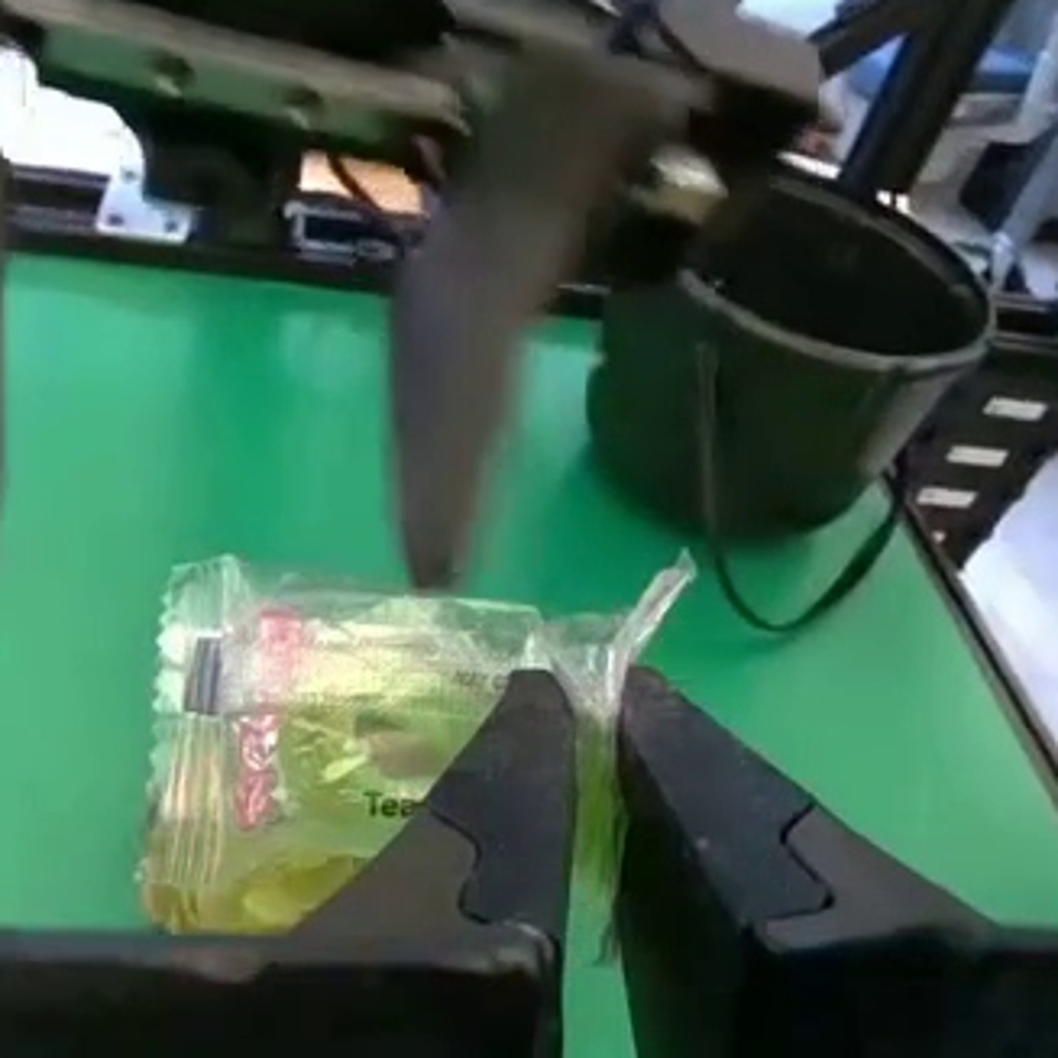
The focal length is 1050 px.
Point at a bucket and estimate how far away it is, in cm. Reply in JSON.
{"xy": [787, 357], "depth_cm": 42.0}
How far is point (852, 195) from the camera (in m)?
0.544
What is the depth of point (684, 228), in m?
0.185
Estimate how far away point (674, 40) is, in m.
0.154
